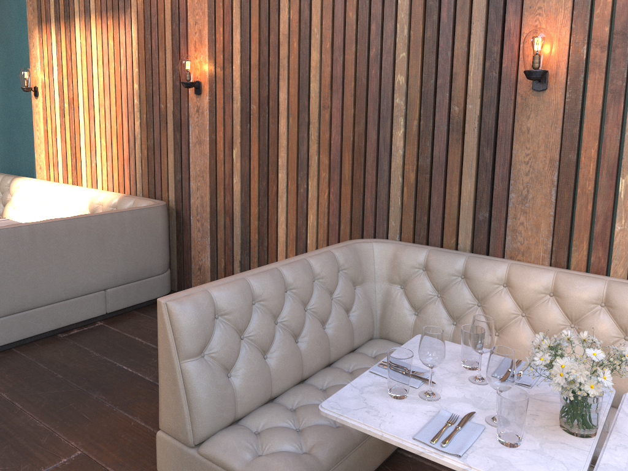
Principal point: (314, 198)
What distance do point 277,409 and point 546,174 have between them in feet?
6.13

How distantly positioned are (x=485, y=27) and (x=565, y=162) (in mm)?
880

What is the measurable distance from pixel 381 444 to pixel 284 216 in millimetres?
1988

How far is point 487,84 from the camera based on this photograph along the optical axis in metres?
3.09

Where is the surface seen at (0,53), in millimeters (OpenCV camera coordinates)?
(-3887, -1807, 6723)

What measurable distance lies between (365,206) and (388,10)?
127cm

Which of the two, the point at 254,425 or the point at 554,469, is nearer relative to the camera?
the point at 554,469

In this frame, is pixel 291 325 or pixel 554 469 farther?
pixel 291 325

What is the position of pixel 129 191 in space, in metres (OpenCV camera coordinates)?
(-1.79, -0.08, 5.28)

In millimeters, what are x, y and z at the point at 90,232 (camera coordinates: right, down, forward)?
(-1695, 252, 4114)

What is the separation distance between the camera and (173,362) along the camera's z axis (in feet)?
7.42

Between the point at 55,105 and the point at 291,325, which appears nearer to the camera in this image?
the point at 291,325

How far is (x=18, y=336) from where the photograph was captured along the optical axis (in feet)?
12.3

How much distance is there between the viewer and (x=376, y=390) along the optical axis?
76.0 inches

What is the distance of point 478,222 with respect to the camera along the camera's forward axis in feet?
10.5

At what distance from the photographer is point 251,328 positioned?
8.33 feet

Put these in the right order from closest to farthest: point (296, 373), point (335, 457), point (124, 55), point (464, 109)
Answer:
point (335, 457) < point (296, 373) < point (464, 109) < point (124, 55)

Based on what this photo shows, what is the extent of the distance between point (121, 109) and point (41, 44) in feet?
5.29

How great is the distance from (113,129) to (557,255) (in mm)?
4184

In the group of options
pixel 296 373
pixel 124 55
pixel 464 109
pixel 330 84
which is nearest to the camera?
pixel 296 373

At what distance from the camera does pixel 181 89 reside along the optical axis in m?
4.67

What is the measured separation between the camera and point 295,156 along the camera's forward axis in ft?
13.1

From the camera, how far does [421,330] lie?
3150 mm
